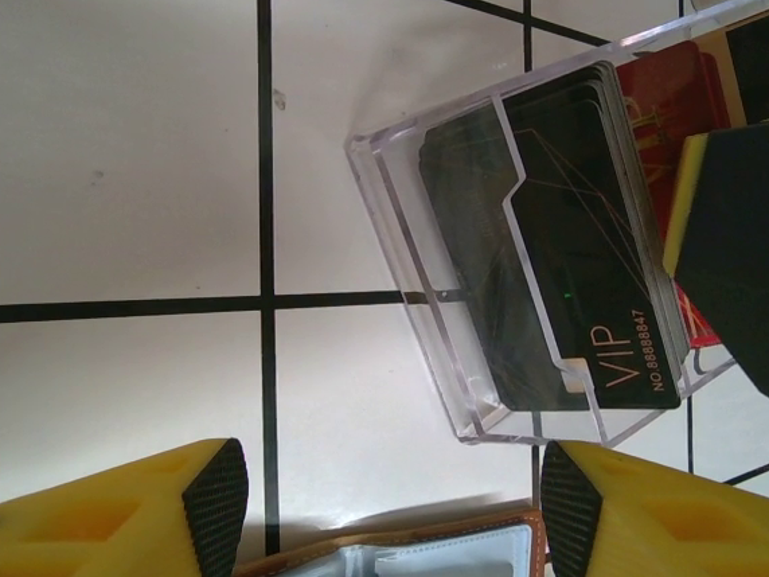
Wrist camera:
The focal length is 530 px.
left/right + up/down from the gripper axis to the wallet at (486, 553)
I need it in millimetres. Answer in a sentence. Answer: To line the gripper up with the wallet at (486, 553) in its own frame, it should move 31 mm right and 86 mm down.
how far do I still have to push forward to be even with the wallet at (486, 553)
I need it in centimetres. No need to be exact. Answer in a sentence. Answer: The axial distance from the jaws to the wallet at (486, 553) is 4 cm.
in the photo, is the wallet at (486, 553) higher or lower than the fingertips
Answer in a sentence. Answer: In the photo, the wallet at (486, 553) appears lower than the fingertips.
